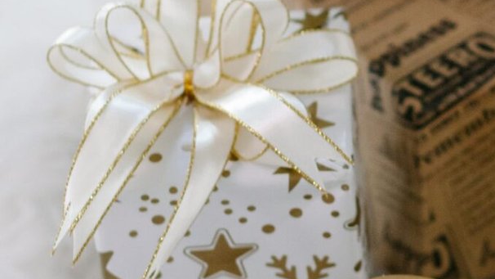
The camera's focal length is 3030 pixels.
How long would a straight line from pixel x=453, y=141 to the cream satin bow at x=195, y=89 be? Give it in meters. Just about 0.131 meters.
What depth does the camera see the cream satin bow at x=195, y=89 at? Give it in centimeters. Its depth is about 100.4 centimeters.
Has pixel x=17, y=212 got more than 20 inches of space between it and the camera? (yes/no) Yes
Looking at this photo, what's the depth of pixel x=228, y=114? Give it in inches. Pixel x=228, y=114 sits about 39.3 inches away.
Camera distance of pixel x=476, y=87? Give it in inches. Pixel x=476, y=87 sits about 43.6 inches away.
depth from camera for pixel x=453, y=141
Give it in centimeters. I'd estimate 110.5 centimeters.
